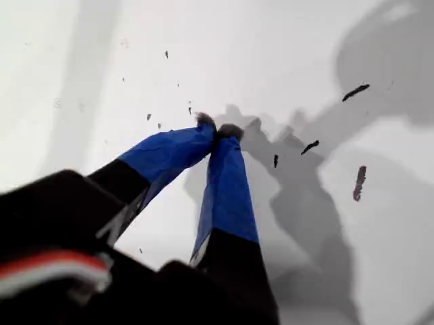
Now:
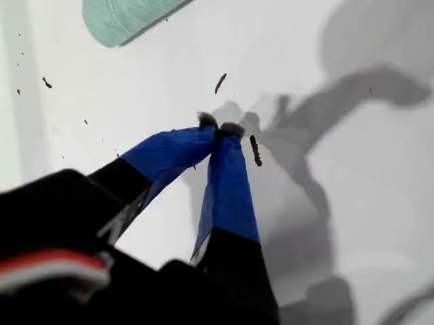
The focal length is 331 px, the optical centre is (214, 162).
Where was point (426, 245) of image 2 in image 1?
out of view
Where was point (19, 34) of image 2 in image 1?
out of view
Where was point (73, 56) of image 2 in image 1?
out of view
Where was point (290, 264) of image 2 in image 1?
[336, 306]
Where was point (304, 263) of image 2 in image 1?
[352, 313]
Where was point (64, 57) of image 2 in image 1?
out of view
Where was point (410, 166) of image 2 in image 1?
out of view
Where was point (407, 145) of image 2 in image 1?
out of view
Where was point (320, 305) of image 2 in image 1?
out of view
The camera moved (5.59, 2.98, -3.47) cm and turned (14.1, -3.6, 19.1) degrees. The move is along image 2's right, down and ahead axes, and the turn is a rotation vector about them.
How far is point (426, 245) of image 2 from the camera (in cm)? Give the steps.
Same point in image 1: out of view, so can't triangulate
Depth ≈ 14.0 cm
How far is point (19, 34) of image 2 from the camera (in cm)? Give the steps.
Same point in image 1: out of view, so can't triangulate
Depth ≈ 23.8 cm
